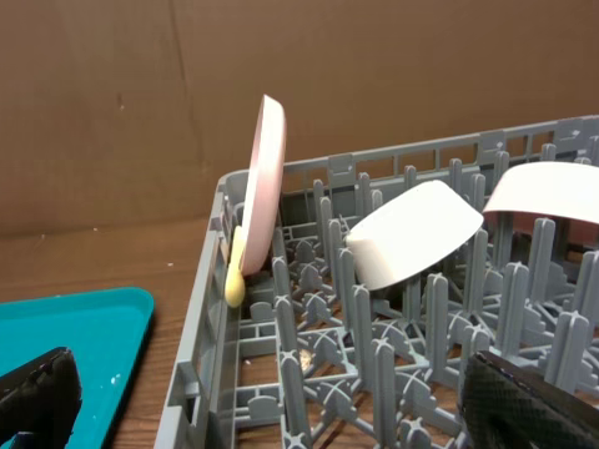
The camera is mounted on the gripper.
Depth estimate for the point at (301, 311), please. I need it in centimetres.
~38.1 centimetres
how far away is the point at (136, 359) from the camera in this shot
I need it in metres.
~0.349 metres
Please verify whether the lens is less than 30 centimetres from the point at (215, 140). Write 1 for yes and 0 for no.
0
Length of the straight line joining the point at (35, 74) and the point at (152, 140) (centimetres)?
~18.6 centimetres
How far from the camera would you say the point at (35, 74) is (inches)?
~21.6 inches
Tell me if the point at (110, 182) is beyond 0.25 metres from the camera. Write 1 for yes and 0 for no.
1
